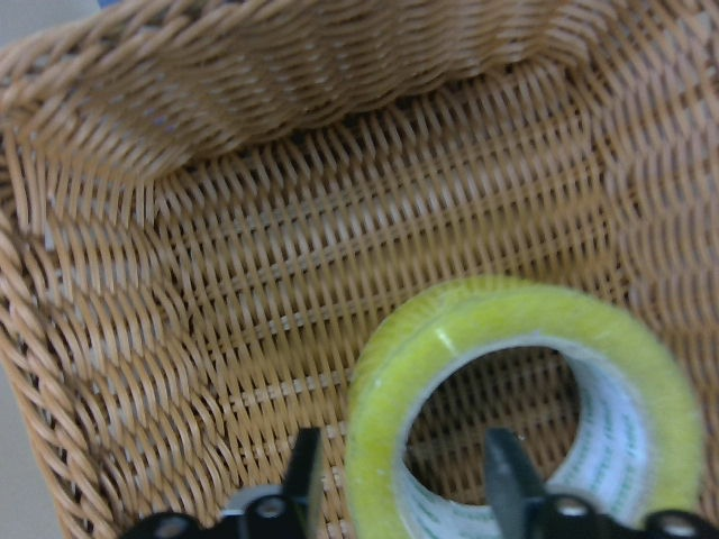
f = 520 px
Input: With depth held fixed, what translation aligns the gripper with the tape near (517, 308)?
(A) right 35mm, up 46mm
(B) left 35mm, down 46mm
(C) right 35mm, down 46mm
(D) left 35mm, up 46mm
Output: (A) right 35mm, up 46mm
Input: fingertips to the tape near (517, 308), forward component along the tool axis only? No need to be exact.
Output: 5mm.
